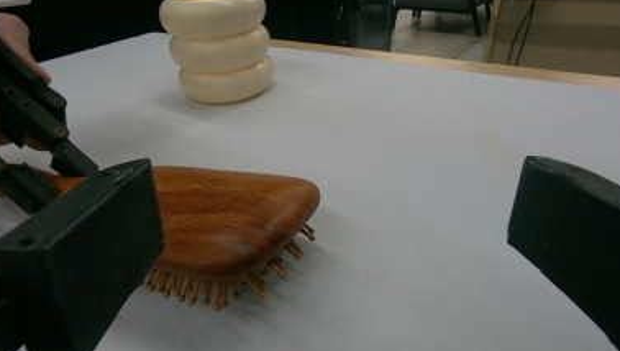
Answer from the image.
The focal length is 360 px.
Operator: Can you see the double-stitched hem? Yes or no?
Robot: No.
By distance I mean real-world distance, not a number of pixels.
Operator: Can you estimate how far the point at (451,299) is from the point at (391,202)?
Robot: Roughly 7.3 centimeters.
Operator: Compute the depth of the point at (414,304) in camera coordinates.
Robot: Roughly 16.0 centimeters.
